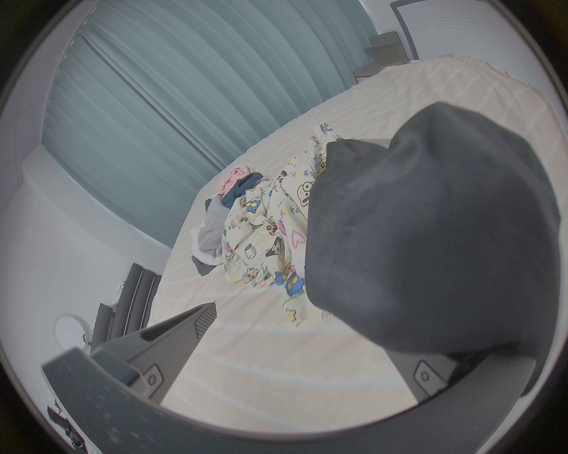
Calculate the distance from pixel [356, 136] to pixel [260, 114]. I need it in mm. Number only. 955
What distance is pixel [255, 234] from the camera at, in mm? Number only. 327
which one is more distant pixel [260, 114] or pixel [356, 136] pixel [260, 114]
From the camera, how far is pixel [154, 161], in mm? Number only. 1113
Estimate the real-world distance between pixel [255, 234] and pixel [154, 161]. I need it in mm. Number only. 1545
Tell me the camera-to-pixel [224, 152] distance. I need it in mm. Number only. 1188
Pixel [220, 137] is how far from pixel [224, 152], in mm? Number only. 134
